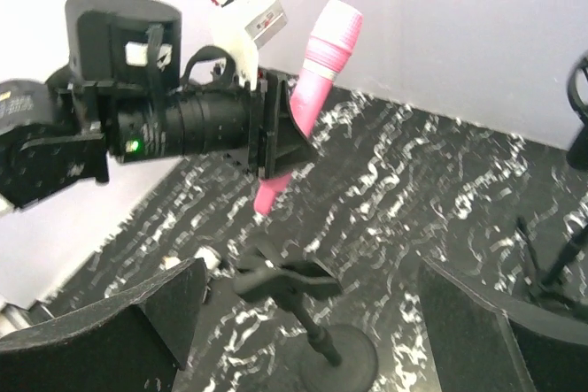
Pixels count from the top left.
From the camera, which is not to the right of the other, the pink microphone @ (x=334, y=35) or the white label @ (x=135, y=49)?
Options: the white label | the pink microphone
the white label

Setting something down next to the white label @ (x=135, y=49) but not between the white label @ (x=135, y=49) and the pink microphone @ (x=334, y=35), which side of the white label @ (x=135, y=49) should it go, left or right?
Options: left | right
left

